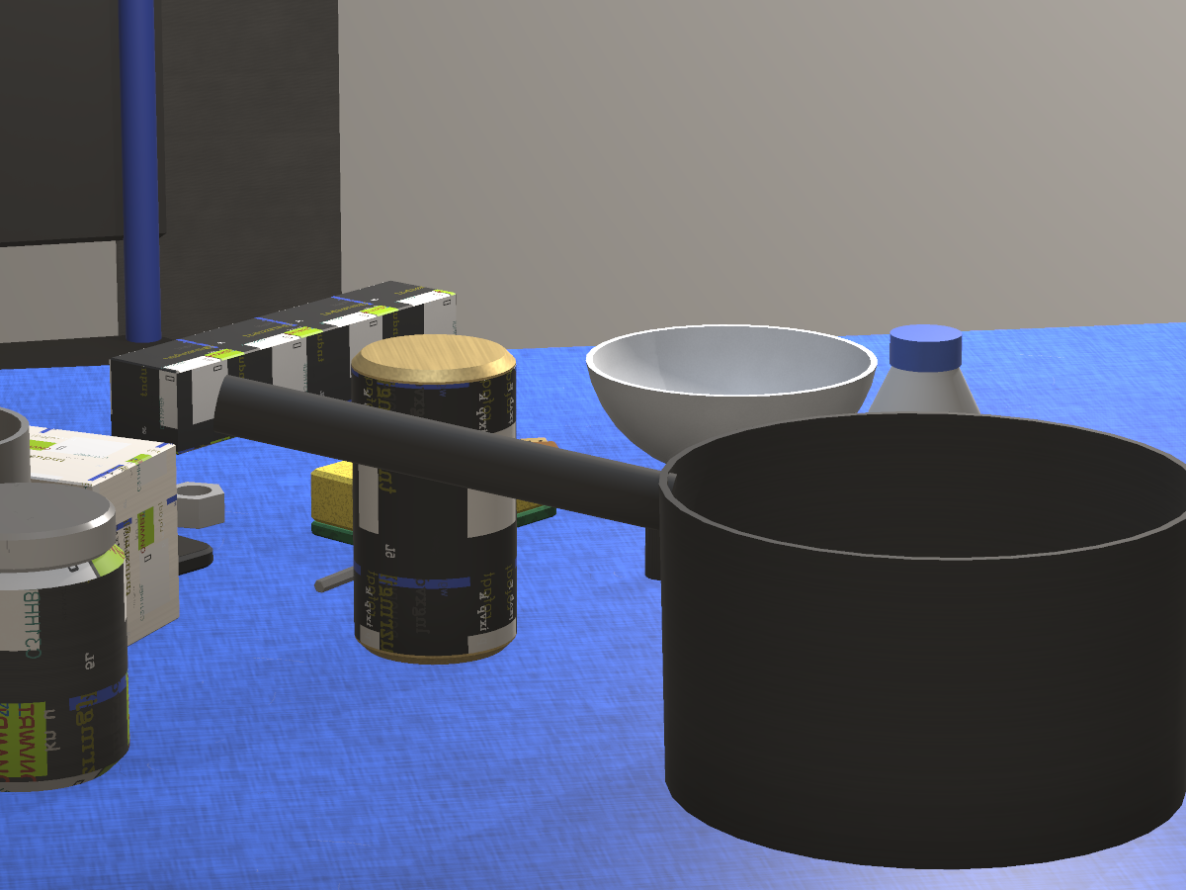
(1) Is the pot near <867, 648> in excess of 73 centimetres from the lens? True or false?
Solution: true
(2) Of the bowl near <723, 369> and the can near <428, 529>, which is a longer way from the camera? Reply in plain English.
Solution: Of the pair the bowl near <723, 369> and the can near <428, 529>, the one farther out is the bowl.
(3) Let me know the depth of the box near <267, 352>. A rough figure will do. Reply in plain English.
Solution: Along the camera's viewing axis, the box near <267, 352> is 224 centimetres out.
